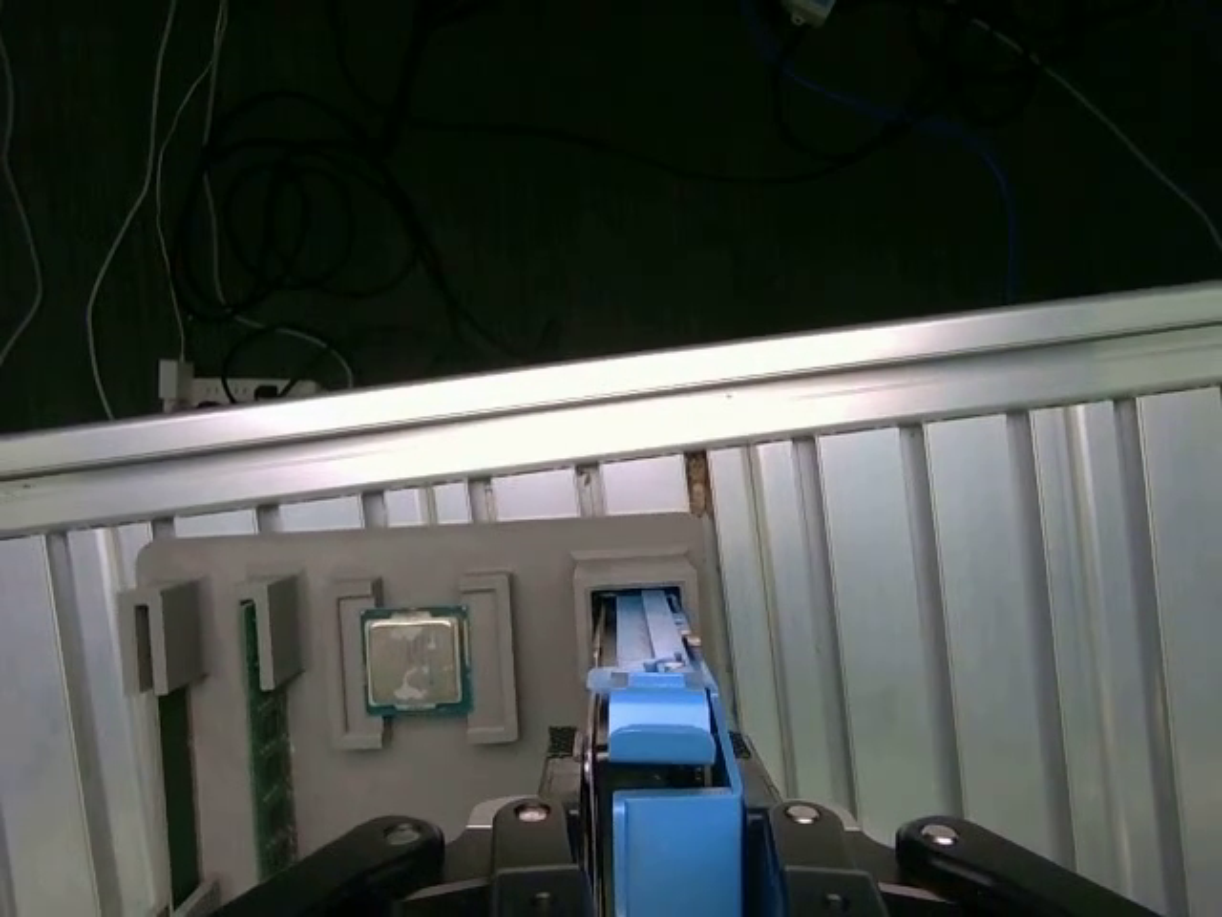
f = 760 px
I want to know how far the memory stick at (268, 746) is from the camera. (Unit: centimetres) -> 25.7
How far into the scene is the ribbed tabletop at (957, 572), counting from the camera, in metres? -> 0.279
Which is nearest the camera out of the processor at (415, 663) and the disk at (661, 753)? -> disk
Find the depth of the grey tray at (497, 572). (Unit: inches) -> 10.7
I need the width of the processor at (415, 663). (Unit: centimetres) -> 3.6
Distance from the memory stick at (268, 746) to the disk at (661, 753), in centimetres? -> 18.6
